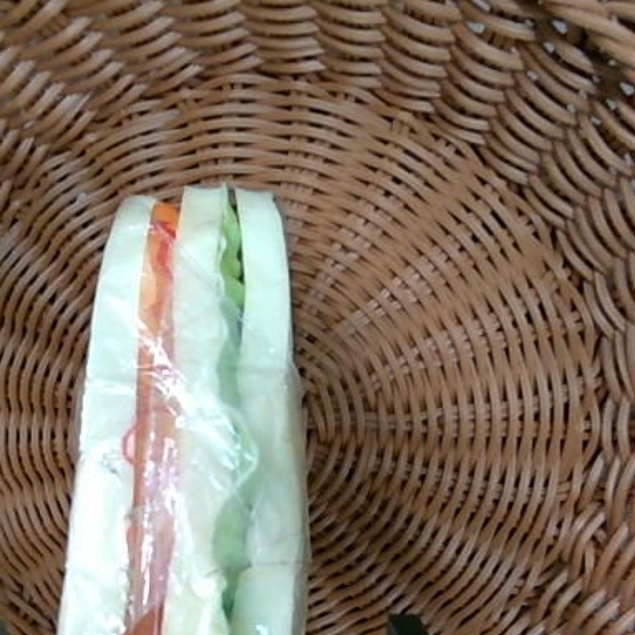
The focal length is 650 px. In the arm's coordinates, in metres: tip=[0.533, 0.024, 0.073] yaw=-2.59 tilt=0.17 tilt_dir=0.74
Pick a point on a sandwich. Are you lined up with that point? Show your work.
Sandwich: pixel (188, 499)
Spot straight below the gripper: (192, 596)
Offset right in the image ≈ 0.006 m
Offset up in the image ≈ 0.035 m
Image right, in the arm's axes = (cos(yaw), sin(yaw)) = (cos(-2.59), sin(-2.59)) = (-0.852, -0.524)
Image up, in the arm's axes = (-sin(yaw), cos(yaw)) = (0.524, -0.852)
Move = offset right · image right + offset up · image up = 0.006 · (-0.852, -0.524) + 0.035 · (0.524, -0.852) = (0.013, -0.033) m
New position = tip + move = (0.533, 0.024) + (0.013, -0.033) = (0.546, -0.009) m
Distance to move = √(0.013² + (-0.033)²) = 0.035 m
Lined up (within 0.02 m)? 0.035 ≥ 0.02, so no
